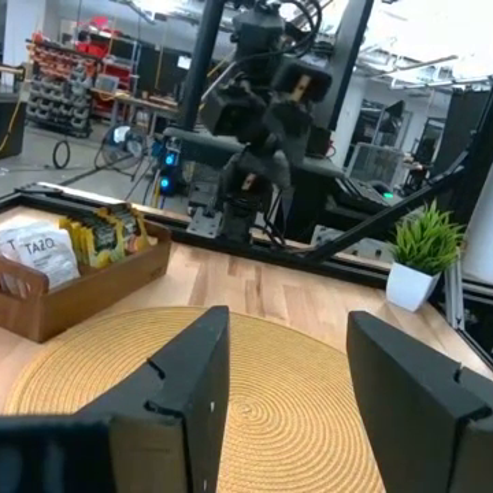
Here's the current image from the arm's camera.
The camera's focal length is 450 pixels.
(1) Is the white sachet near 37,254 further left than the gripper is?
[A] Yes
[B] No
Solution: [A] Yes
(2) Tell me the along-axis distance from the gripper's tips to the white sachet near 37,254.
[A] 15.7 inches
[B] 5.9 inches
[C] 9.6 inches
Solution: [C] 9.6 inches
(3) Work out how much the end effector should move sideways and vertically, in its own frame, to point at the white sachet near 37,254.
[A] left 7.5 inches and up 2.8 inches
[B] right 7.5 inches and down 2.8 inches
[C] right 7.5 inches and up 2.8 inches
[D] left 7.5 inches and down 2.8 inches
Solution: [D] left 7.5 inches and down 2.8 inches
